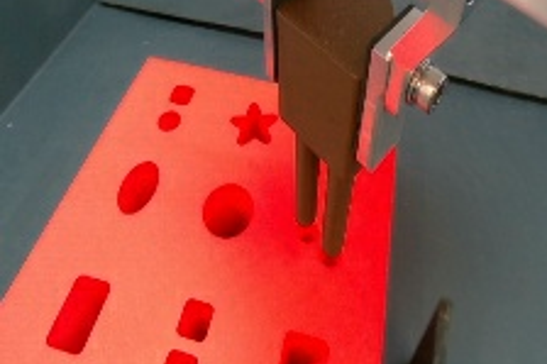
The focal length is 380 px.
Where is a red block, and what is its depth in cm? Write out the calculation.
Location: (172, 318)
Edges: (28, 261), (386, 287)
Span in pixels = √((386 - 28)² + (287 - 261)²) = 359 px
Real span ≈ 23.0 cm
Distance from the camera = focal length · real span / span in pixels = 380 · 23.0 / 359 = 24.3 cm
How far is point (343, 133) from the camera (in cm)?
12.9
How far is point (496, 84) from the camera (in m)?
0.406
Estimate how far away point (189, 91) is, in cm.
33.3
